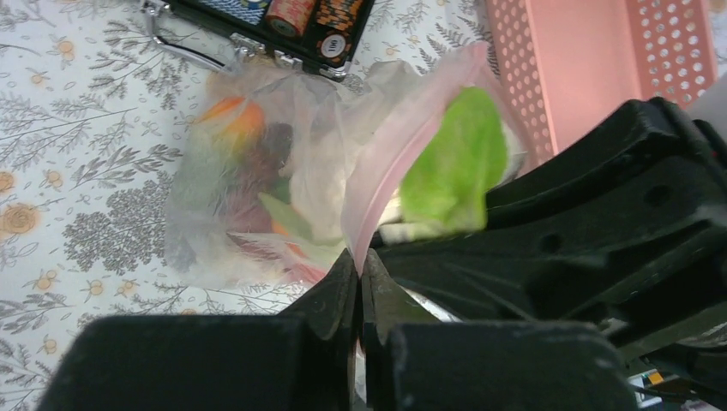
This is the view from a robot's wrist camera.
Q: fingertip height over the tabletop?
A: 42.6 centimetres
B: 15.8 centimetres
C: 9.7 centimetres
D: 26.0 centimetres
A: D: 26.0 centimetres
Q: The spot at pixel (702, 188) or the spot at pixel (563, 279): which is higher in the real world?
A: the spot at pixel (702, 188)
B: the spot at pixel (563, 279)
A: A: the spot at pixel (702, 188)
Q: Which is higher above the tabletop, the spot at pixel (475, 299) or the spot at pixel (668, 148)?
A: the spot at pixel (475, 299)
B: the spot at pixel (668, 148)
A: B: the spot at pixel (668, 148)
